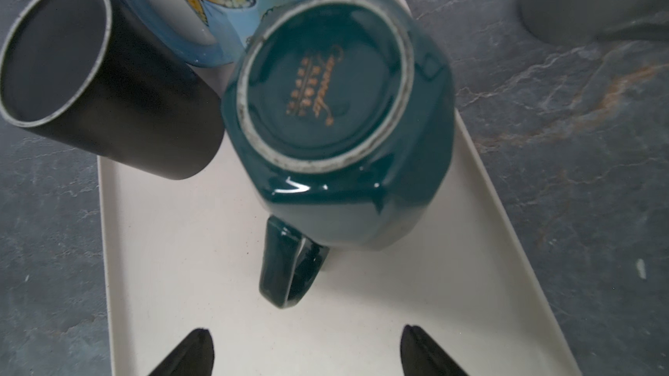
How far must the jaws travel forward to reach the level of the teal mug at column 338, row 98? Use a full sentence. In the gripper's forward direction, the gap from the tips to the teal mug at column 338, row 98 measures 0.006 meters.
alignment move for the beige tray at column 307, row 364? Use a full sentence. To aim the arm at the beige tray, jog it 0.003 meters to the right and 0.074 meters down.
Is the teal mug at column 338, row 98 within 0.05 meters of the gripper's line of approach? no
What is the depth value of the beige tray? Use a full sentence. The depth of the beige tray is 0.161 meters.
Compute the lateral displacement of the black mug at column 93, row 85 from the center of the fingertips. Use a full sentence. The horizontal offset in the image from the tool tip to the black mug at column 93, row 85 is 0.096 meters to the left.
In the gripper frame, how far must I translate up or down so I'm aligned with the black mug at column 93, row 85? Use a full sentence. The tool-frame vertical offset from the gripper line to the black mug at column 93, row 85 comes out to 0.075 meters up.
